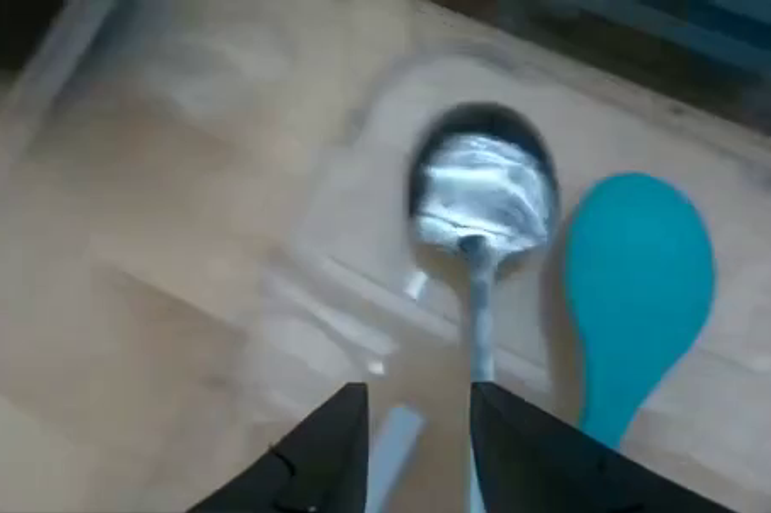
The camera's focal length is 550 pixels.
L/R of the silver spoon located at (481,184) w.r.t. gripper	right
tool-frame planar TCP move to the teal spoon located at (637,289)	5.9 centimeters right, 1.2 centimeters up
the silver spoon located at (481,184) offset from the gripper tips along pointing direction	4.2 centimeters
fingers to the teal spoon located at (637,289) forward along the gripper's pointing direction	3.6 centimeters
the silver spoon located at (481,184) vertical offset from gripper line, tool frame	3.7 centimeters up
